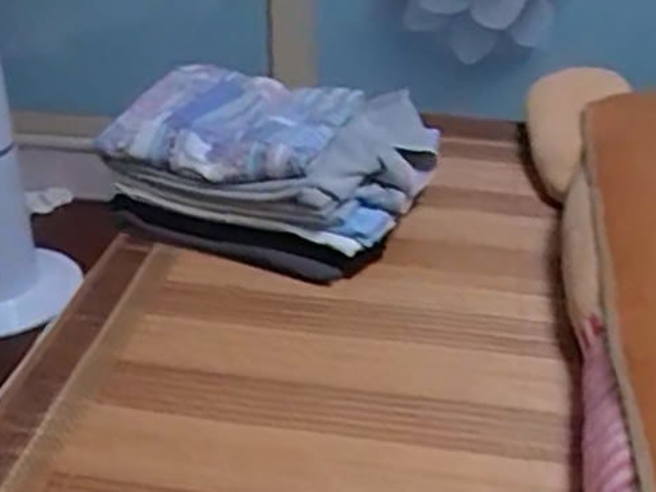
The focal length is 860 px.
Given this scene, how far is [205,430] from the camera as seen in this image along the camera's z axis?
808mm

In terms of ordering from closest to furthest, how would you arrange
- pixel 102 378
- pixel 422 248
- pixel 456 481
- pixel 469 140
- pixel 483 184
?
pixel 456 481, pixel 102 378, pixel 422 248, pixel 483 184, pixel 469 140

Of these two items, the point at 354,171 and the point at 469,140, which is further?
the point at 469,140

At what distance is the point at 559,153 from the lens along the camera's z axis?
52.30 inches

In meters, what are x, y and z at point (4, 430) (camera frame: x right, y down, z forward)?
(-0.301, 0.172, 0.807)

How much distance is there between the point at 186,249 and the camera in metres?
1.080

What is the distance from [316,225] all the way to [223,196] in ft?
0.396

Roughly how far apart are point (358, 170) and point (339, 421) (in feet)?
1.100

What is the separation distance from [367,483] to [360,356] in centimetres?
17.4

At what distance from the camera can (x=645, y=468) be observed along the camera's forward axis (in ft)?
2.077

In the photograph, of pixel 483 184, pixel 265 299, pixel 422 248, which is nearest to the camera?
pixel 265 299

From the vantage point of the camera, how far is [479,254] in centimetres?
111.0

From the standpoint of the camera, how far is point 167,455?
77.9 centimetres

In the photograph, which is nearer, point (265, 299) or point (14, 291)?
point (265, 299)

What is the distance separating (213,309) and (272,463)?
0.845 ft

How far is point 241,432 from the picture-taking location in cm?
80.5

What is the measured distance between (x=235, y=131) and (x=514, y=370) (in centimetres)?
46.1

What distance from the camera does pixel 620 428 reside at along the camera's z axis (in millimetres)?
689

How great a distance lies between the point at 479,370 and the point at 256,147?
0.380 metres

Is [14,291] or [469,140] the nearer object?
[469,140]

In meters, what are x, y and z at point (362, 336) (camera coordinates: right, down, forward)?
(0.038, 0.100, 0.944)

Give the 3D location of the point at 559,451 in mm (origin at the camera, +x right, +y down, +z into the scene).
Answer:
(214, 189, 783)

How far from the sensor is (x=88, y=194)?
2334mm
